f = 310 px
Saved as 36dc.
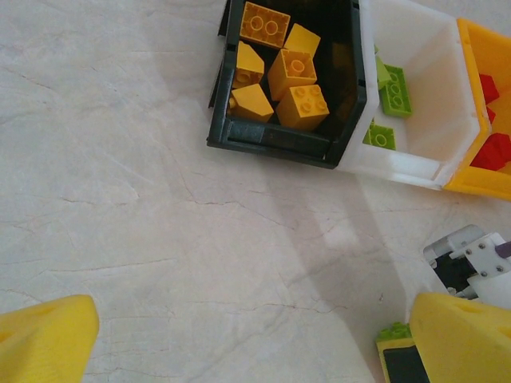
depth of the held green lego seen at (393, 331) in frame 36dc 274 millimeters, roughly.
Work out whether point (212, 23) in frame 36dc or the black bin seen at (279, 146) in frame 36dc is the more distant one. The farther one is point (212, 23) in frame 36dc.
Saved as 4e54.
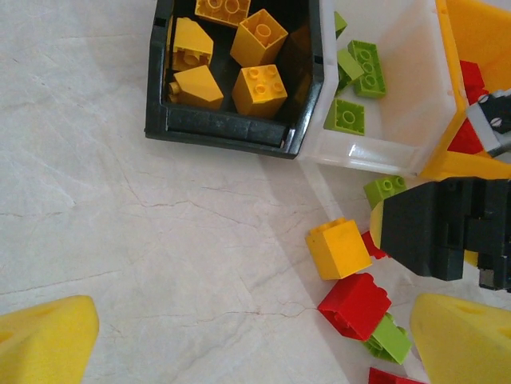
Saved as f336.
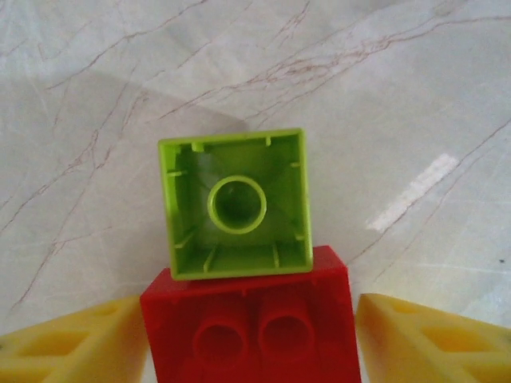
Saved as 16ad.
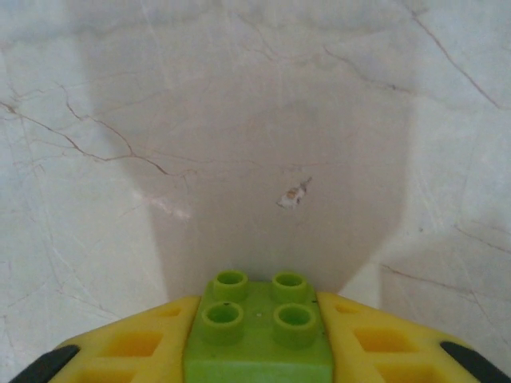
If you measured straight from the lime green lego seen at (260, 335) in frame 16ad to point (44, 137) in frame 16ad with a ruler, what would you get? Around 85 millimeters, point to point.
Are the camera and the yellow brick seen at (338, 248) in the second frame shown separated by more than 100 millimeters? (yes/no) Yes.
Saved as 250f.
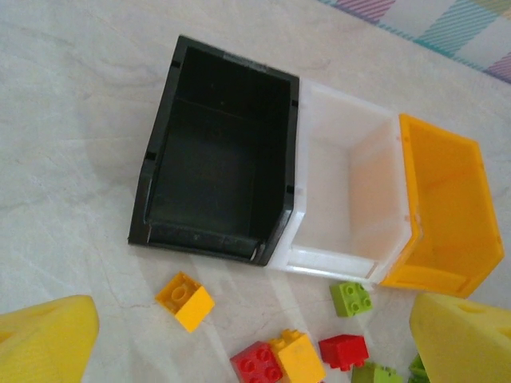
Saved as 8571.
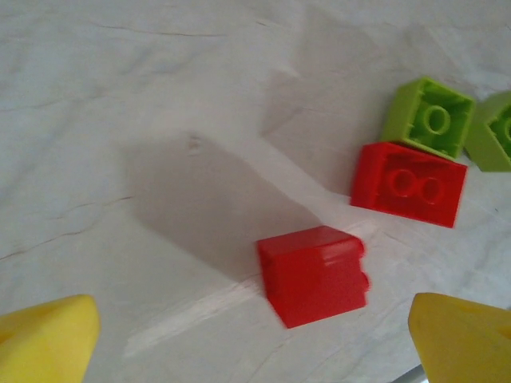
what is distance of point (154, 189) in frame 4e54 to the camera Depth: 247 millimeters.
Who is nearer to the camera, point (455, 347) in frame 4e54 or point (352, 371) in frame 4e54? Point (455, 347) in frame 4e54 is nearer.
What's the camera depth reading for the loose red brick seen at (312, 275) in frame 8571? About 129 millimeters from the camera.
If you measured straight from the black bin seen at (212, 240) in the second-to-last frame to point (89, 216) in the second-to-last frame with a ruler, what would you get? Straight line: 111 millimeters.
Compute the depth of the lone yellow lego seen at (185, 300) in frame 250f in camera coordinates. Estimated at 256 millimeters.
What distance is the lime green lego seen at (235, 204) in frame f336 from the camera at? The depth is 85 millimeters.
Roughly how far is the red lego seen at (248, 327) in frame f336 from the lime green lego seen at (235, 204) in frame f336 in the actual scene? ~31 millimeters
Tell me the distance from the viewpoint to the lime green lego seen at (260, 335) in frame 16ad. Somewhere near 72 millimeters.
